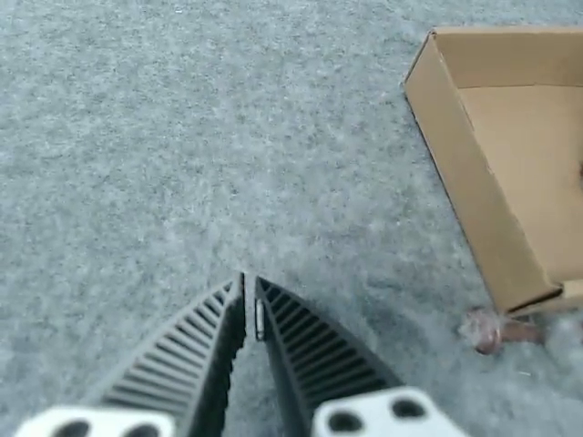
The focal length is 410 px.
The camera is separated from the point at (x=476, y=357) by 169 millimetres.
The depth of the point at (x=231, y=198) is 196 millimetres.
From the viewpoint of this photo, the box at (x=455, y=173) is 201 millimetres away.
Of the loose bolt at (x=496, y=330) and the point at (x=325, y=162), the one farther from the camera is the point at (x=325, y=162).
The scene depth at the point at (x=343, y=237) is 190 millimetres.
From the viewpoint of this photo, the point at (x=222, y=26) is 250 millimetres away.
The direct distance between the point at (x=325, y=162) and the point at (x=544, y=33) works out to 141 millimetres.
